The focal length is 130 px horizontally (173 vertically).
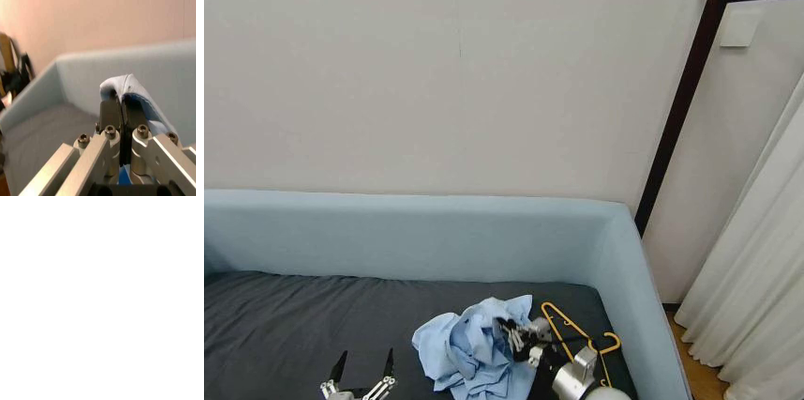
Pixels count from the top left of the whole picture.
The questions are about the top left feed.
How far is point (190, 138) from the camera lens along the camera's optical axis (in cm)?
52.9

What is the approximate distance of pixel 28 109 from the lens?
4.005 feet

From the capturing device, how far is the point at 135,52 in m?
0.688

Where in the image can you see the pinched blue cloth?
(132, 92)

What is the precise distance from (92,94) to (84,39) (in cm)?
37.4

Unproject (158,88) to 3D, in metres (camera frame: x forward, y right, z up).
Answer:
(0.600, 0.282, 0.032)

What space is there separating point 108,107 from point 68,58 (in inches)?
45.39

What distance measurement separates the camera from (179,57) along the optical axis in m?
0.513

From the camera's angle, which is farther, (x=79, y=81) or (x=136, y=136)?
(x=79, y=81)

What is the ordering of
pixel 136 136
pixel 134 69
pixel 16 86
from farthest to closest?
pixel 16 86
pixel 134 69
pixel 136 136

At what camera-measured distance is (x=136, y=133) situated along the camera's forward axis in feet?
0.302

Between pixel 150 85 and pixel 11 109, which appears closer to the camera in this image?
pixel 150 85

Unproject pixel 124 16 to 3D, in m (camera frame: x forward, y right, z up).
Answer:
(0.790, 0.159, 0.367)

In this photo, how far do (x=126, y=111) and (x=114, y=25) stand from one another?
2.752ft

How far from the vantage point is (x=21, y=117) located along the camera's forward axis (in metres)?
1.186

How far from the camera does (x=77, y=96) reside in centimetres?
121.5

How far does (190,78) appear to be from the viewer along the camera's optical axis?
19.31 inches

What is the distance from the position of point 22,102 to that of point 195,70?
125.0cm
